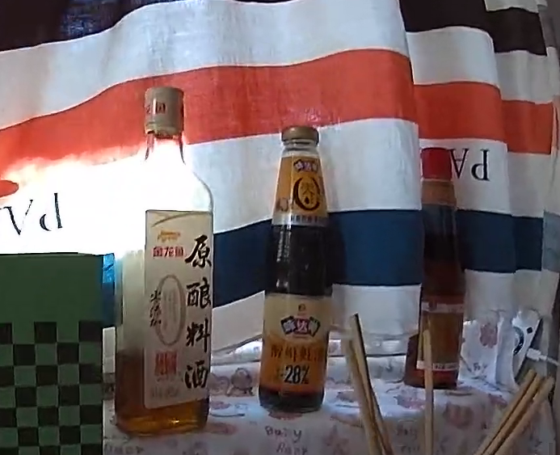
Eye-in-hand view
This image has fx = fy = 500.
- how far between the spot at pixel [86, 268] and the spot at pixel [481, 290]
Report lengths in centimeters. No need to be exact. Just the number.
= 42
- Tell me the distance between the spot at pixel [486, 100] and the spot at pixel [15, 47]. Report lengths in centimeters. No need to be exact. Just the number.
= 46
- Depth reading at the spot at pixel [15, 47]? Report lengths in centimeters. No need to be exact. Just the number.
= 33
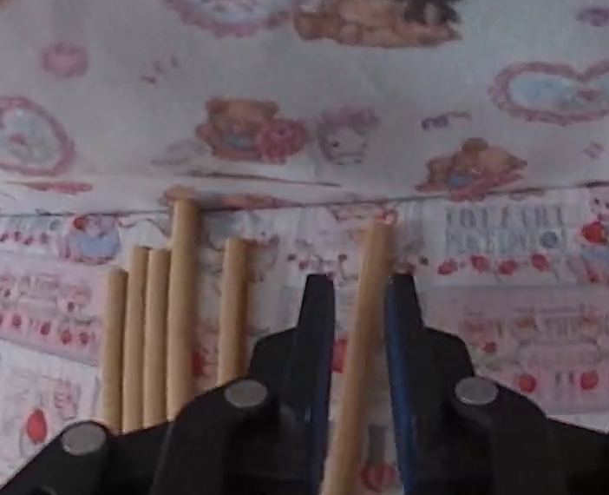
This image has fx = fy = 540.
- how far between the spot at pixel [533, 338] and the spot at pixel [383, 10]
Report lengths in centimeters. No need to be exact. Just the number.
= 9
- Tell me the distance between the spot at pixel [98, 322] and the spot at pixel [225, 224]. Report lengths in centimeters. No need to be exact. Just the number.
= 6
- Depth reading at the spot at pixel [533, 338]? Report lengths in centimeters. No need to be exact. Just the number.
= 13
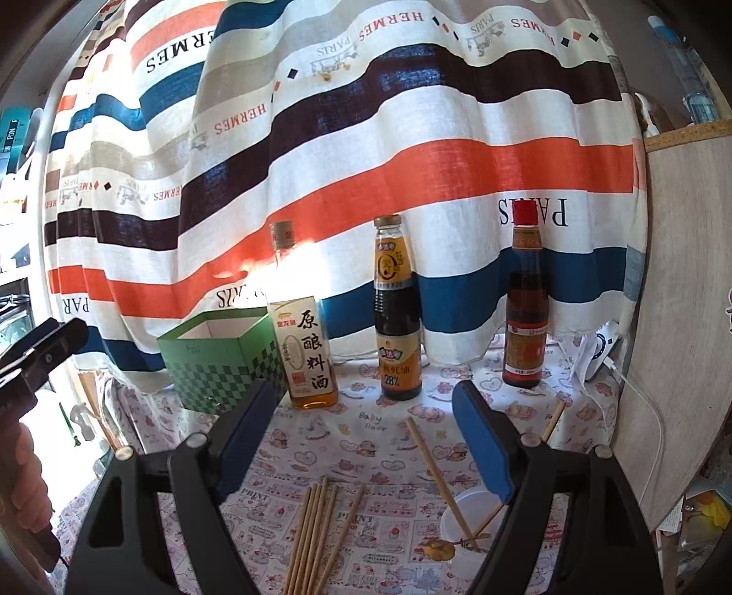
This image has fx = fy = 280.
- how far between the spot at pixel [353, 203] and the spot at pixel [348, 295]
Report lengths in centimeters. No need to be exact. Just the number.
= 12
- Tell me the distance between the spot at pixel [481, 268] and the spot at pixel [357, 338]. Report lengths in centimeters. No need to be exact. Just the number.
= 20
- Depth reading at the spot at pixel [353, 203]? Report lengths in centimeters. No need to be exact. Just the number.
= 33
